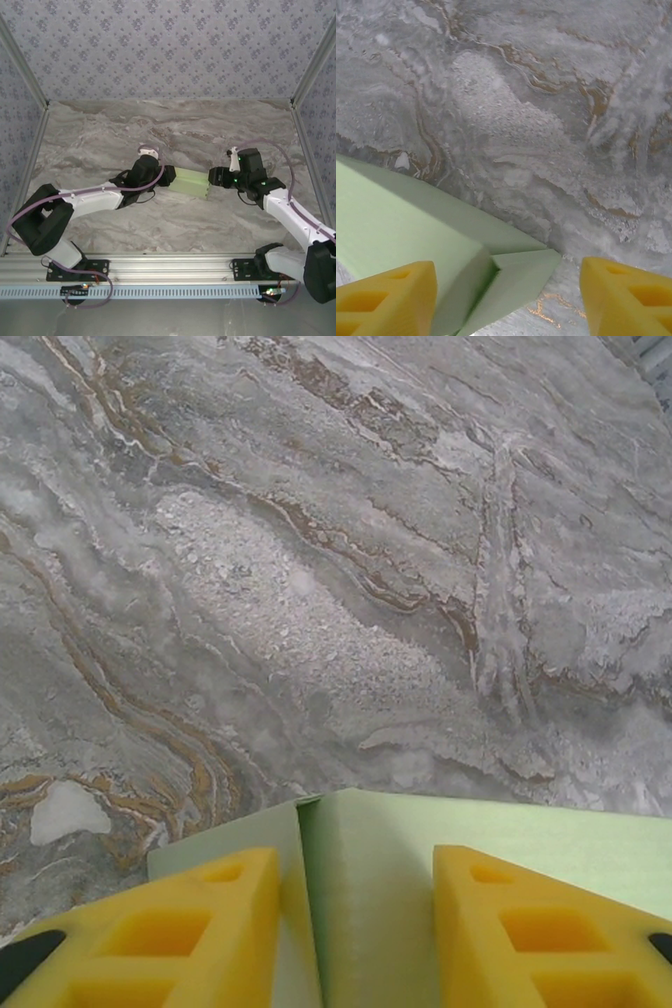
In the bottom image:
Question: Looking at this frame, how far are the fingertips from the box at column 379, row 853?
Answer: 0.006 m

